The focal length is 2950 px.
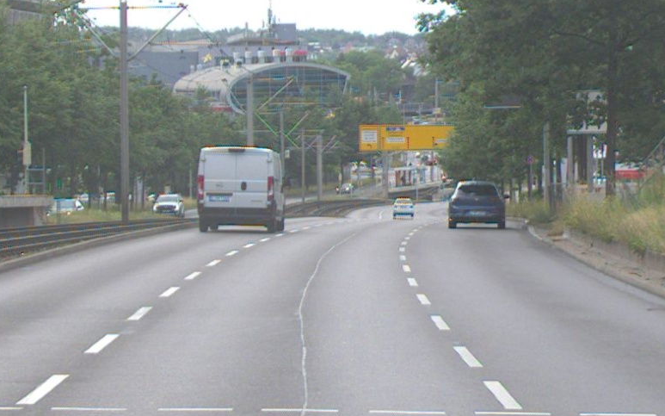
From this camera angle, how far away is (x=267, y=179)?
7639 centimetres

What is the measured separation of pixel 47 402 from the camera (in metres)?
19.9

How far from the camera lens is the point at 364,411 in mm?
19306

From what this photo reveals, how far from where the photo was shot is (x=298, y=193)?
76.5 meters

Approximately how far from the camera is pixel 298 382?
21.9m

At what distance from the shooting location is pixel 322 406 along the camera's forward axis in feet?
64.5

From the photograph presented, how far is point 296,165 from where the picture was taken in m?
76.4
